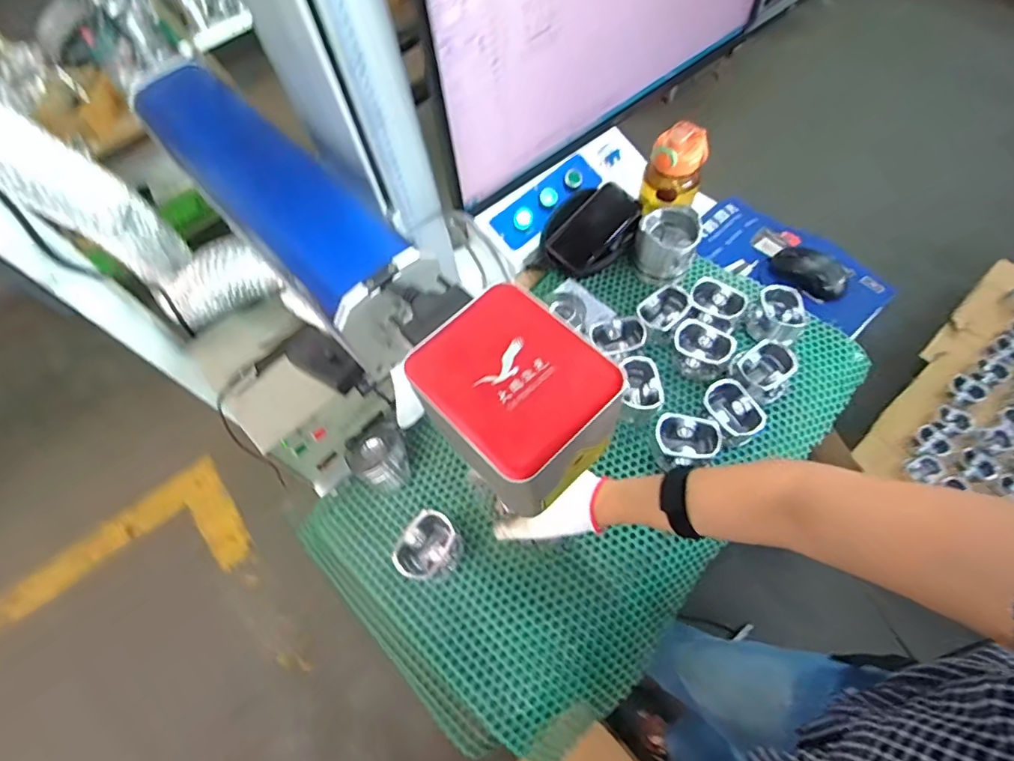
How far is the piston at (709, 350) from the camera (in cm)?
71.9
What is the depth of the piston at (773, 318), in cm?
73.6
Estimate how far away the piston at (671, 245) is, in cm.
78.5
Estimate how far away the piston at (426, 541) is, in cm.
61.8
